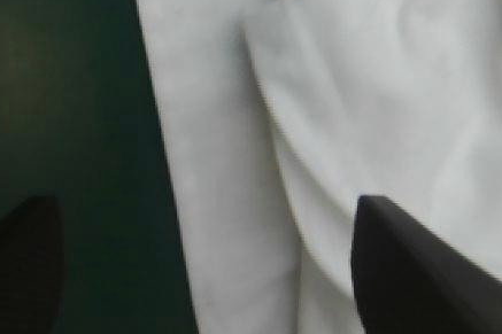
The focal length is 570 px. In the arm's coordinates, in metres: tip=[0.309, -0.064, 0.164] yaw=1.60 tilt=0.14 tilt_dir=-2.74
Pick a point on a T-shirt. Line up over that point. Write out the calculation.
T-shirt: at (395, 69)
Spot straight below the gripper: (221, 122)
Error right in the image ~ 0.056 m
Error up in the image ~ 0.020 m
Image right, in the arm's axes = (cos(yaw), sin(yaw)) = (cos(1.60), sin(1.60)) = (-0.029, 1.000)
Image up, in the arm's axes = (-sin(yaw), cos(yaw)) = (-1.000, -0.029)
Move = error right * image right + error up * image up = 0.056 * (-0.029, 1.000) + 0.020 * (-1.000, -0.029) = (-0.022, 0.055) m
New position = tip + move = (0.309, -0.064) + (-0.022, 0.055) = (0.287, -0.009) m
Length of the move = sqrt((-0.022)**2 + 0.055**2) = 0.059 m
Lined up before moving (within 0.02 m)? 0.059 >= 0.02, so no
